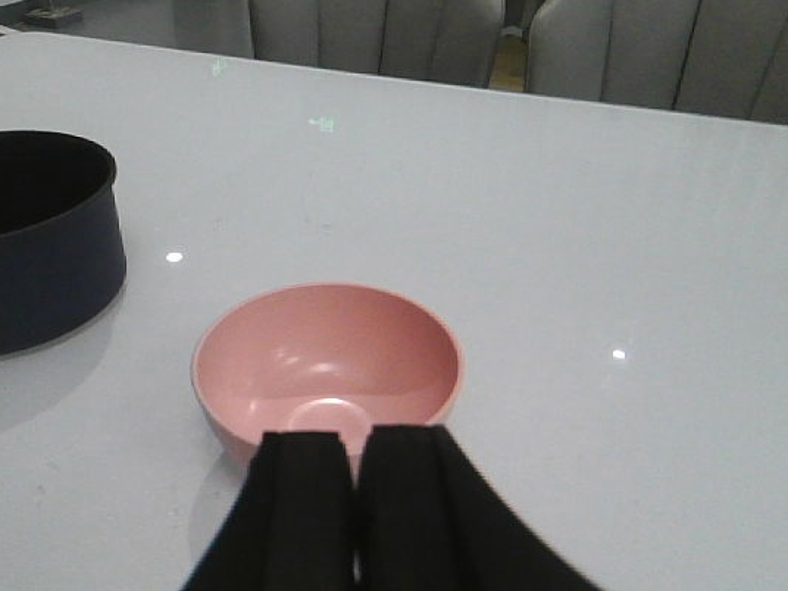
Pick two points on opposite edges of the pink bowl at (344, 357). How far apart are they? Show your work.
Real span ≈ 13.3 cm
Edge pixels: (191, 374), (460, 374)
Span in the image = 460 - 191 = 269 px
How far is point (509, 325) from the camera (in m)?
0.484
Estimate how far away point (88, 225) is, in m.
0.447
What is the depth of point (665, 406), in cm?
42.0
